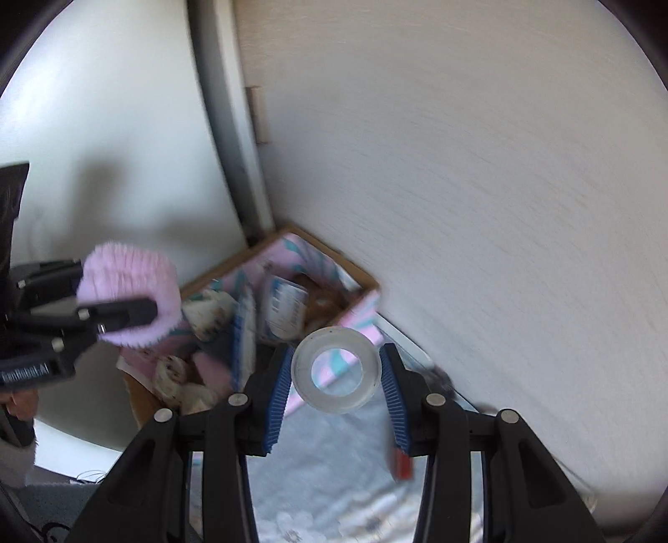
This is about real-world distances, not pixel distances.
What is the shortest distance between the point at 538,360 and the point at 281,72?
0.334 m

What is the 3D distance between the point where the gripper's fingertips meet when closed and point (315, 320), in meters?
0.210

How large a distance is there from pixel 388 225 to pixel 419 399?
0.157 m

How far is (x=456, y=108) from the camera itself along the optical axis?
10.6 cm

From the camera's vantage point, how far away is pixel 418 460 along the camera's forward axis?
236 mm

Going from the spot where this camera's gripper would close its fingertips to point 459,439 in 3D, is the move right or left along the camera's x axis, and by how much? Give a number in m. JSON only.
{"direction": "right", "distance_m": 0.034}

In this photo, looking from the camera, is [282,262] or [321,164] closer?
[321,164]

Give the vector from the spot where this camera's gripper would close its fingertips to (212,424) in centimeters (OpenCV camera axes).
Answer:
(-3.6, 0.5, -6.8)

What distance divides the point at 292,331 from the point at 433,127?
27.1 centimetres

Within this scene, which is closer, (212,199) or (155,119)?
(155,119)

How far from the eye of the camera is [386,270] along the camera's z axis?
0.798 ft

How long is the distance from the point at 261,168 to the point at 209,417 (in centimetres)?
29.6

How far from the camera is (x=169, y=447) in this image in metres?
0.049

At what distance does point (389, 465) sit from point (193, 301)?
316 mm

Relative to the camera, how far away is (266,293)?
316mm

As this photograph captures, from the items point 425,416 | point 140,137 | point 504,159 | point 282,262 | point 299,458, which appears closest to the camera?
point 425,416

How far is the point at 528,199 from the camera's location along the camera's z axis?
0.106 meters

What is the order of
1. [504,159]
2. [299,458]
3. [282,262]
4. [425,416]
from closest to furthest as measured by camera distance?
1. [425,416]
2. [504,159]
3. [299,458]
4. [282,262]

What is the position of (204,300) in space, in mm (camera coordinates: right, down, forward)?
(-170, 23, 309)

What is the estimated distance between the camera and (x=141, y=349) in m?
0.279

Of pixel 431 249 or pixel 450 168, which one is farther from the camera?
pixel 431 249

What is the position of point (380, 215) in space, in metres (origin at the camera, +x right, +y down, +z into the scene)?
(0.040, -0.055, 0.205)

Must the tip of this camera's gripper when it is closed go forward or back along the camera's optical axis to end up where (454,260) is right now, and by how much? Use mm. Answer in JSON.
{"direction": "forward", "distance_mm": 48}

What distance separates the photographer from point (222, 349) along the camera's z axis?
30.0 cm

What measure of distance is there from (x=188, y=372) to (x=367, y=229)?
0.292m

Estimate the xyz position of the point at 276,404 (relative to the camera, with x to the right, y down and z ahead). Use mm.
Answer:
(-19, 42, 80)

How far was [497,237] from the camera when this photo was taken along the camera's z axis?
139 millimetres
